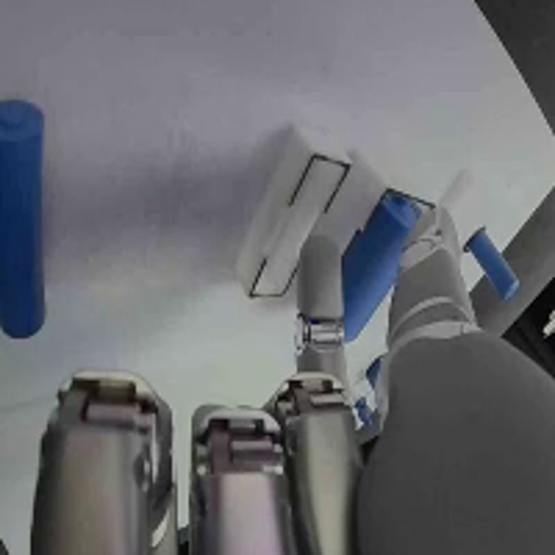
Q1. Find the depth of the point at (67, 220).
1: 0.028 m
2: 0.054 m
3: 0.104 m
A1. 3: 0.104 m

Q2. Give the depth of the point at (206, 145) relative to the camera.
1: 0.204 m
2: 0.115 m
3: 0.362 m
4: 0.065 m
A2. 2: 0.115 m

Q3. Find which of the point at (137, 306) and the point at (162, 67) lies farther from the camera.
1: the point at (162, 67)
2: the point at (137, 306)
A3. 2: the point at (137, 306)

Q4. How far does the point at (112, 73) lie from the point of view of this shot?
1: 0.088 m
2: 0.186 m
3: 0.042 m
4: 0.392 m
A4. 1: 0.088 m

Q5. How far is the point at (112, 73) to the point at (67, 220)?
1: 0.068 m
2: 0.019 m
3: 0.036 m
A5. 3: 0.036 m

